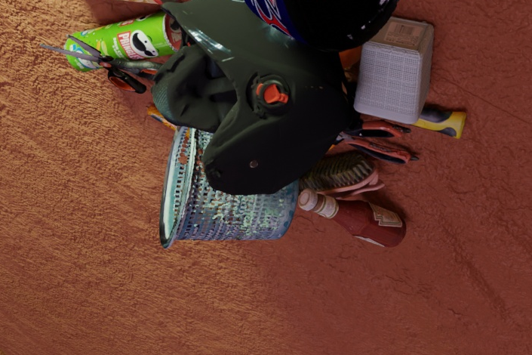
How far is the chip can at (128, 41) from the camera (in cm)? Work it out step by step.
Edges: (65, 56), (180, 33)
Actual span across the line of sight ≈ 18.8 cm
Span in the image = √((180 − 65)² + (56 − 33)²) = 117 px
Focal length ≈ 690 px
Depth = focal length × actual span ÷ span in the image = 690 × 18.8 ÷ 117 = 110.9 cm
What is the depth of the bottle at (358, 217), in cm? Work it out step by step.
Edges: (298, 195), (405, 235)
Actual span across the line of sight ≈ 18.6 cm
Span in the image = √((405 − 298)² + (235 − 195)²) = 114 px
Depth = focal length × actual span ÷ span in the image = 690 × 18.6 ÷ 114 = 112.6 cm
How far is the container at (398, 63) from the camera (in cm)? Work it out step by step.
Edges: (403, 18), (387, 120)
Actual span across the line of sight ≈ 13.7 cm
Span in the image = √((403 − 387)² + (120 − 18)²) = 103 px
Depth = focal length × actual span ÷ span in the image = 690 × 13.7 ÷ 103 = 91.8 cm
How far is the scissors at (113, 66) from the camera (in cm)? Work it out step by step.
Edges: (40, 44), (151, 79)
Actual span across the line of sight ≈ 18.5 cm
Span in the image = √((151 − 40)² + (79 − 44)²) = 116 px
Depth = focal length × actual span ÷ span in the image = 690 × 18.5 ÷ 116 = 110.0 cm
